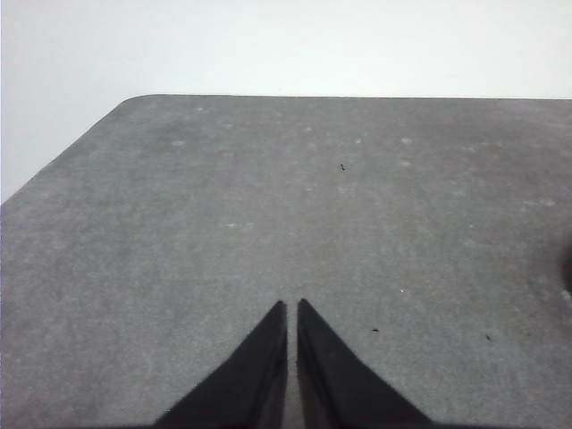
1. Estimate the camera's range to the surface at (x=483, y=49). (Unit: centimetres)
65.7 cm
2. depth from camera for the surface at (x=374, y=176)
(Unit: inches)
17.9 in
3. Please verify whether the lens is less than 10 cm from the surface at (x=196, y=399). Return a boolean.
True
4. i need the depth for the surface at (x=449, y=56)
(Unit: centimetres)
66.2 cm
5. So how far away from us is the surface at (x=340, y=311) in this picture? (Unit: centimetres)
28.3 cm
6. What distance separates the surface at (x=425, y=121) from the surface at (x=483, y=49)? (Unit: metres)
0.178 m
